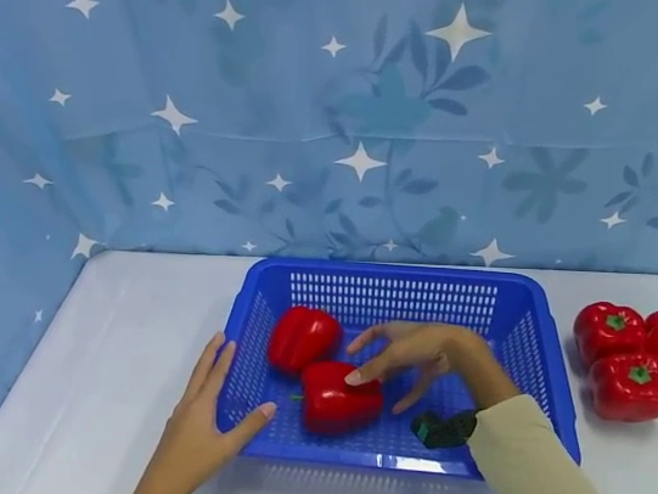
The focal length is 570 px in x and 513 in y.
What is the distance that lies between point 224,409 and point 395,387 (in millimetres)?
202

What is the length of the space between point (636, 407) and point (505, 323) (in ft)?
0.543

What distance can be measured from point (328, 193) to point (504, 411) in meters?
0.398

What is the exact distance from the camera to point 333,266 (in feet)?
2.266

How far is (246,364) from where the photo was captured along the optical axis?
2.059ft

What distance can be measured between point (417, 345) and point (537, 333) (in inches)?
6.03

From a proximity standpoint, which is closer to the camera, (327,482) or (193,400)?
(193,400)

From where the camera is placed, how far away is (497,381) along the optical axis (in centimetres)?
49.6

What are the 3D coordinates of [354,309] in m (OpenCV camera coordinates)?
(0.031, 0.084, 0.693)

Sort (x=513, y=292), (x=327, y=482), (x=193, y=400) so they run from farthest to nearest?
(x=513, y=292) > (x=327, y=482) > (x=193, y=400)

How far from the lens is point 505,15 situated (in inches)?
21.37

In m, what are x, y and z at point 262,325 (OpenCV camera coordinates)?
(-0.079, 0.104, 0.687)

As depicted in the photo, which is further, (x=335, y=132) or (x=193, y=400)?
(x=335, y=132)

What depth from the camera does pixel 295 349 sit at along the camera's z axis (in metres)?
0.660

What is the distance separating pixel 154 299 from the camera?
798 mm

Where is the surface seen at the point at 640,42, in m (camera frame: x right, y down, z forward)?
(0.304, -0.222, 0.548)

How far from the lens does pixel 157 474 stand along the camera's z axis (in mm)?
486

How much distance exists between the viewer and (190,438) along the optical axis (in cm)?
50.6

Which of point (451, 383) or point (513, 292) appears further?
point (513, 292)

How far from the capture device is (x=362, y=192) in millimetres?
747

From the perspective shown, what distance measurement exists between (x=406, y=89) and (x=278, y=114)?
150 mm

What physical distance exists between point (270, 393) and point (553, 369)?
30.9 cm

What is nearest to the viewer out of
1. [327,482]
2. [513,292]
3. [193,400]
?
[193,400]
